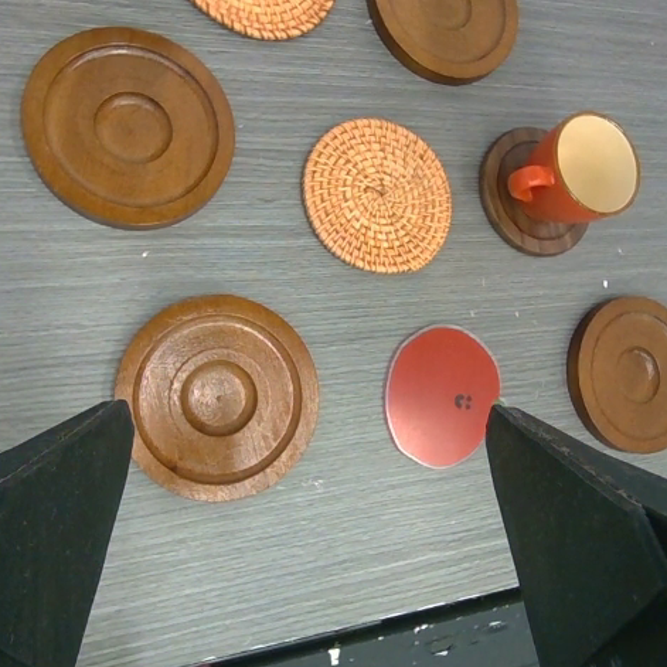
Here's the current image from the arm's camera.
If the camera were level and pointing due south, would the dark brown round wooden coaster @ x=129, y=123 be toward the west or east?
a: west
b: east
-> b
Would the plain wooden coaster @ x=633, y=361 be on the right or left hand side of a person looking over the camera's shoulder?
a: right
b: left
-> a
